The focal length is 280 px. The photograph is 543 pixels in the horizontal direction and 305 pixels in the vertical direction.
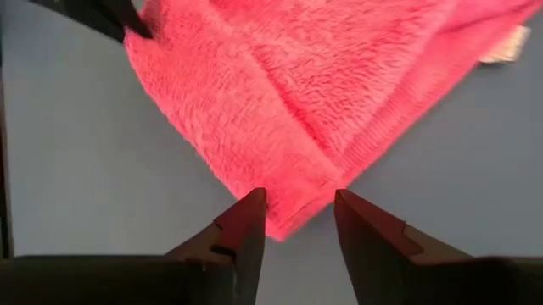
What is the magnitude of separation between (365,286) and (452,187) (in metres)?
0.075

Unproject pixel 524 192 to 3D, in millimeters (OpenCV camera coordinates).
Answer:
(109, 17, 118)

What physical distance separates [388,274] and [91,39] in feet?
0.778

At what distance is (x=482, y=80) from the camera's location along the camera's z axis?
126mm

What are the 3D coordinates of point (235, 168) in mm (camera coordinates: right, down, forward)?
(-18, 7, 134)

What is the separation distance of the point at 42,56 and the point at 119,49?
0.242 feet

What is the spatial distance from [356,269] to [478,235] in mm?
73

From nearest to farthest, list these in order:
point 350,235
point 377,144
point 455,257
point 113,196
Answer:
point 455,257
point 350,235
point 377,144
point 113,196

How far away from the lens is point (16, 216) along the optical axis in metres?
0.204

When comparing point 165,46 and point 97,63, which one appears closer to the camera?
point 165,46

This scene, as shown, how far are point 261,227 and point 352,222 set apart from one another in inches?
1.18

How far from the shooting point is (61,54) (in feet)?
0.677

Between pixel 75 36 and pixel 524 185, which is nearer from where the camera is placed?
pixel 524 185

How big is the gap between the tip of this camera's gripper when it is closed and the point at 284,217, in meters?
0.017

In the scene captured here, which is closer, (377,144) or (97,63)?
(377,144)

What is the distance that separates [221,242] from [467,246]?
11.6cm

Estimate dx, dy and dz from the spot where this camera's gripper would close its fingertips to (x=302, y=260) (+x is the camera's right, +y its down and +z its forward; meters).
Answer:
(0.005, 0.036, 0.032)

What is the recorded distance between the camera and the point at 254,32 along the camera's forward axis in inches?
5.62

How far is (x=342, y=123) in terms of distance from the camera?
0.421ft

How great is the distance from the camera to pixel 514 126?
0.399ft

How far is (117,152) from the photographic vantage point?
18.4 centimetres

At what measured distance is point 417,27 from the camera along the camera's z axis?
0.401ft

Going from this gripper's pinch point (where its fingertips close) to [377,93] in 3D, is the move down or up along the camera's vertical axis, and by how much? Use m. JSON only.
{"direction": "up", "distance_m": 0.046}

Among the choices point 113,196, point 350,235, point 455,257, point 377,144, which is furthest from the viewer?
point 113,196

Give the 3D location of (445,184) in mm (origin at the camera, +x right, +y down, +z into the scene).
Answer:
(80, 14, 126)

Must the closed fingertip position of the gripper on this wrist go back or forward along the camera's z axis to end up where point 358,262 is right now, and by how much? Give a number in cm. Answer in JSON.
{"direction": "back", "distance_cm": 2.4}

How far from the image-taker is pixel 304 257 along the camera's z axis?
14.1cm
